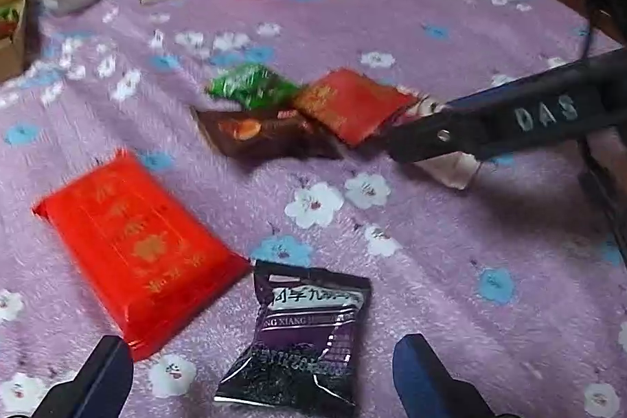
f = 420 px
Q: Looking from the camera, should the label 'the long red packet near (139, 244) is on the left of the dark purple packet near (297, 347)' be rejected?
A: no
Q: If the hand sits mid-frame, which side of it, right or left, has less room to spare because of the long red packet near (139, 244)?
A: left
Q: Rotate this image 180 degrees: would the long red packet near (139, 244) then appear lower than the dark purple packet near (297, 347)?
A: yes
